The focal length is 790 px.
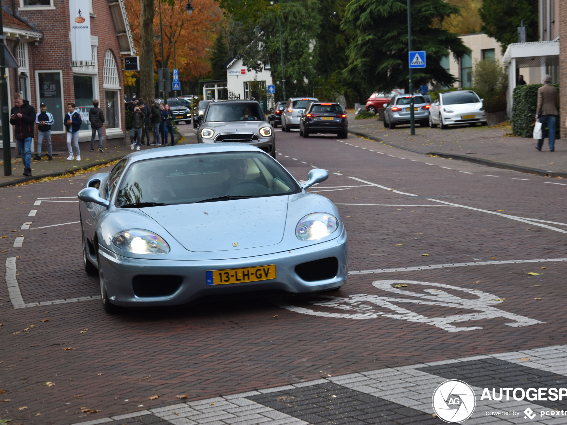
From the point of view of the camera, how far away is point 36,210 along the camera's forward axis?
14.1 meters

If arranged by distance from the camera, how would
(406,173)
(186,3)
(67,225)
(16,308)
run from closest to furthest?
(16,308) → (67,225) → (406,173) → (186,3)

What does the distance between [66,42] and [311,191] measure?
60.8 feet

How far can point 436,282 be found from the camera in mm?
7084

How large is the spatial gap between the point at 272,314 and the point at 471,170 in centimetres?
1431

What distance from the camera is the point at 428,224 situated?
10689 millimetres

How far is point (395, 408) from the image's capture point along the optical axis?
3978 millimetres

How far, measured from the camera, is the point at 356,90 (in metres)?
76.3

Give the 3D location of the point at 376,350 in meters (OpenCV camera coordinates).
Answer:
(0.59, 0.88, 5.04)

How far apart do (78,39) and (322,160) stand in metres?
12.6

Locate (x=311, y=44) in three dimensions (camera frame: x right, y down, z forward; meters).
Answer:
(2.73, -16.61, 77.85)

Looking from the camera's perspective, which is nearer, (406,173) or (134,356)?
(134,356)

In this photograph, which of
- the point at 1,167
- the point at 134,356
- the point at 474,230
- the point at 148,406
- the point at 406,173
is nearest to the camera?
the point at 148,406

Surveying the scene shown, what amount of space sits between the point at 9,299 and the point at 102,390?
121 inches

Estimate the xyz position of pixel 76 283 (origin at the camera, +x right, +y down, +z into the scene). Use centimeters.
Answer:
(-206, 71, 783)

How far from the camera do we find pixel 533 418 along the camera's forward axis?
376 cm

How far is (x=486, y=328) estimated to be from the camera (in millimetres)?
5490

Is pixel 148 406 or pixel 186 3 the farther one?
pixel 186 3

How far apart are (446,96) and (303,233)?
30.8 metres

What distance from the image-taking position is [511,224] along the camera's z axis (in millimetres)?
10452

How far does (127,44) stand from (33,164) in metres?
14.6

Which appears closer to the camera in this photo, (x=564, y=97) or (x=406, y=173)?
(x=406, y=173)

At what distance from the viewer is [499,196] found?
1366cm
